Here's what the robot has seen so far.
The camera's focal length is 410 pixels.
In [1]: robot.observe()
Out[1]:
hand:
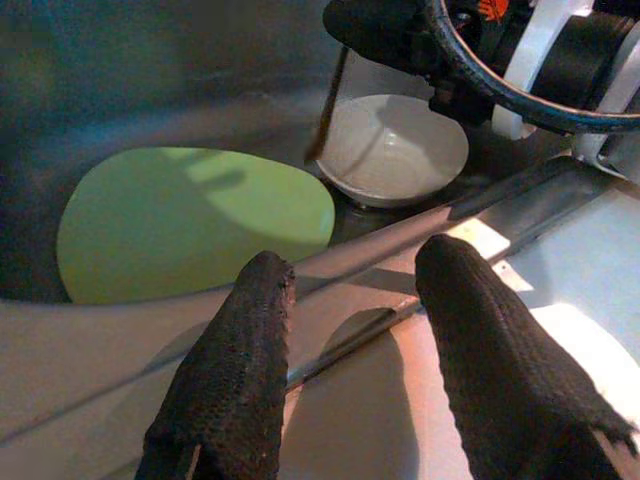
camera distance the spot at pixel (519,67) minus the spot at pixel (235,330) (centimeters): 6.4
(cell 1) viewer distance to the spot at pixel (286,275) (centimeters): 9.1
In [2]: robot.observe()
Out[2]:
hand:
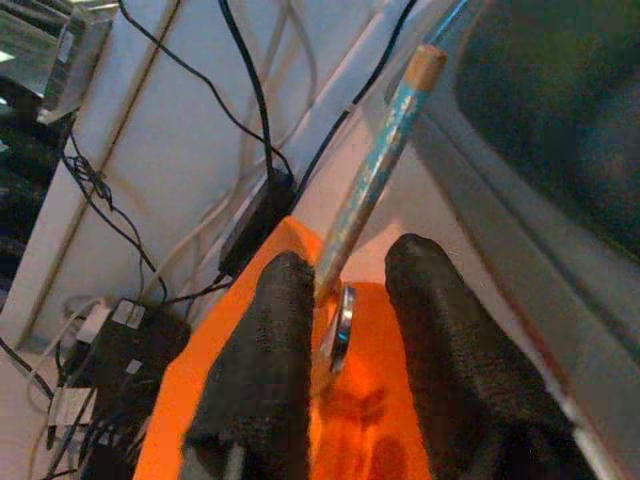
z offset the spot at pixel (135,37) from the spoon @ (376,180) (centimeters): 27.7
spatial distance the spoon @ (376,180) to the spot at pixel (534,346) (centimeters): 8.7
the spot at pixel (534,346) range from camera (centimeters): 14.0
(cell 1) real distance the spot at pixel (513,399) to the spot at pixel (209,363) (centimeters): 4.6
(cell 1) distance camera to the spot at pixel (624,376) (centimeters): 11.9
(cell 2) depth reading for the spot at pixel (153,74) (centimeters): 40.6
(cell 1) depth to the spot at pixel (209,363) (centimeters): 6.3
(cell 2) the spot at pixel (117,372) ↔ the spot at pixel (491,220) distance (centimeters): 48.9
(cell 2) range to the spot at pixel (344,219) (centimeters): 11.0
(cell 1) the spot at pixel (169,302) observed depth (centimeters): 11.1
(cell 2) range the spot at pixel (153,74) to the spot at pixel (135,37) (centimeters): 3.6
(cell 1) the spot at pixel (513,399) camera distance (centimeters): 6.1
